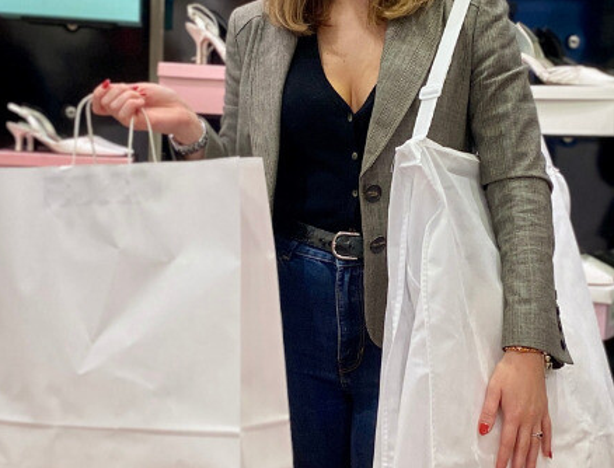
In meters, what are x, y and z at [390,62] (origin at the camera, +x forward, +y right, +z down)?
(1.76, 0.11, -0.23)

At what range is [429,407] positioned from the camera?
1.64m

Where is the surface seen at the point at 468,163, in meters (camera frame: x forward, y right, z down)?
(1.73, 0.22, -0.09)

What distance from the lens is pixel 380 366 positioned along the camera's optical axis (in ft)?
5.83

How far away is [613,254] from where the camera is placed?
3.24m

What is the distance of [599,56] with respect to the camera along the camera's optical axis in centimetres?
323

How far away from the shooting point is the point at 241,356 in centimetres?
165

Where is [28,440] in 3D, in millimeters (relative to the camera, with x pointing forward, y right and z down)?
(1780, -380, 282)

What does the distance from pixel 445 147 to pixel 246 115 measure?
12.7 inches

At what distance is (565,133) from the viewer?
10.1 ft

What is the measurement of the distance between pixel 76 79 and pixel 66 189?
187 cm

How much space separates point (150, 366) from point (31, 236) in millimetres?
247

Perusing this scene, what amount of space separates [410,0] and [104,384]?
0.66 meters

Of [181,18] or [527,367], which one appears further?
[181,18]

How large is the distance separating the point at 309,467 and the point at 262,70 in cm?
57

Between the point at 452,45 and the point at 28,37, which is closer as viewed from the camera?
the point at 452,45

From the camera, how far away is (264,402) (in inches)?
66.6

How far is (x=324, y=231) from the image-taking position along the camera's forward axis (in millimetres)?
1822

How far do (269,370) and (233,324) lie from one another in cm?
9

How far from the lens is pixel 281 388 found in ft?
5.63

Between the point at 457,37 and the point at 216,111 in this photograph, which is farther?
the point at 216,111
